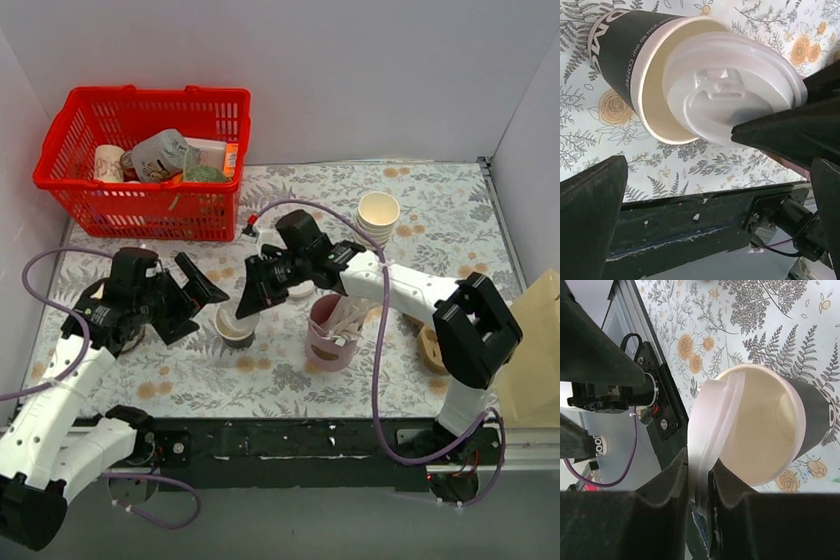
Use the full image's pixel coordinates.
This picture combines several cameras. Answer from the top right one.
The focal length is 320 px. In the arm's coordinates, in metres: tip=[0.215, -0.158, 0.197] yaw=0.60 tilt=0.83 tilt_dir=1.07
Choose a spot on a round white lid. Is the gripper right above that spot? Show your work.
Round white lid: at (729, 90)
Where the gripper would land: (638, 112)
Error right in the image ≈ 0.038 m
Error up in the image ≈ 0.016 m
Image right, in the arm's axes = (cos(yaw), sin(yaw)) = (cos(0.60), sin(0.60)) = (0.825, 0.565)
Image up, in the arm's axes = (-sin(yaw), cos(yaw)) = (-0.565, 0.825)
Move = error right · image right + error up · image up = 0.038 · (0.825, 0.565) + 0.016 · (-0.565, 0.825) = (0.022, 0.035) m
Goal = tip + move = (0.215, -0.158) + (0.022, 0.035) = (0.237, -0.123) m
Distance to move = √(0.022² + 0.035²) = 0.041 m
Lined up (within 0.02 m)? 0.041 ≥ 0.02, so no
